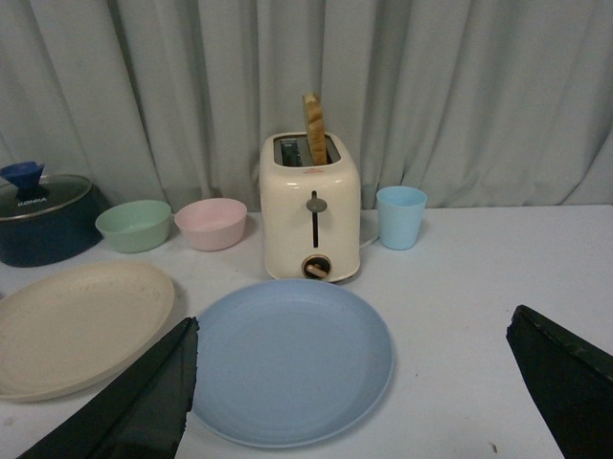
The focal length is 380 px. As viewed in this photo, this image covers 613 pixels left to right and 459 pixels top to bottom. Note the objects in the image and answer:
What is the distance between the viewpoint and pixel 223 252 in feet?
1.991

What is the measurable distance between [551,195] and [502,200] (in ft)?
0.293

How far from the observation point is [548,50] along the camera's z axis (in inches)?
22.08

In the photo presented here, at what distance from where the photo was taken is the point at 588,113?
2.022 feet

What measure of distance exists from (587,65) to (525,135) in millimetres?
125

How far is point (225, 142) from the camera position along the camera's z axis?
628mm

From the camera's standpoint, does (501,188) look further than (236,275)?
Yes

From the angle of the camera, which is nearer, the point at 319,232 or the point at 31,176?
the point at 319,232

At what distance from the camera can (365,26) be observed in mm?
523

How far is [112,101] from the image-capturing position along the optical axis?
1.953 feet

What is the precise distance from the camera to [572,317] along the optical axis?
467 millimetres

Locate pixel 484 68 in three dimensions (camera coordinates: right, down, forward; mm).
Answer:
(272, -255, 581)

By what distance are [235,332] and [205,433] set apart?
12.2 cm

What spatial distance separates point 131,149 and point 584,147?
77.4cm

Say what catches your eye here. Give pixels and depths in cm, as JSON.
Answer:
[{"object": "blue plate", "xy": [288, 359], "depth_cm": 41.4}]

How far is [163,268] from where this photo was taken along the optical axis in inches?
22.71

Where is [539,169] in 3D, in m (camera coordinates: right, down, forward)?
(0.413, -0.115, 0.672)

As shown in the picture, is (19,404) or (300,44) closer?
(19,404)
